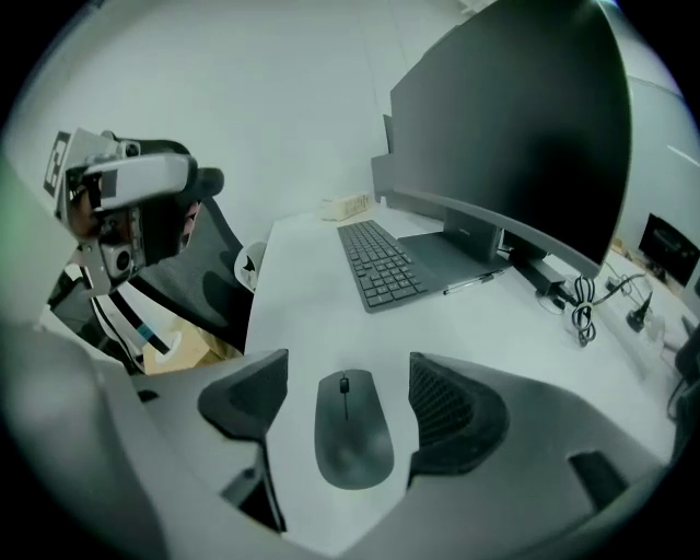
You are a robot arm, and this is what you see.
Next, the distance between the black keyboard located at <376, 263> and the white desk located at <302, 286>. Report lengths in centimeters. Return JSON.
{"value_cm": 15.8}
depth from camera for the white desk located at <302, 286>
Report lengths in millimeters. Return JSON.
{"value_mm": 328}
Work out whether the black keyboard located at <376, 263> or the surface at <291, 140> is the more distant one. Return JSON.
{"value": "surface at <291, 140>"}
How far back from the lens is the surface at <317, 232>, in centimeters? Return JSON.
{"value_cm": 61.2}
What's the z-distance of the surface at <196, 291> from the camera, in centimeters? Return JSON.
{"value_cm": 29.2}
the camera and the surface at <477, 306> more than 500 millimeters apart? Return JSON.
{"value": false}
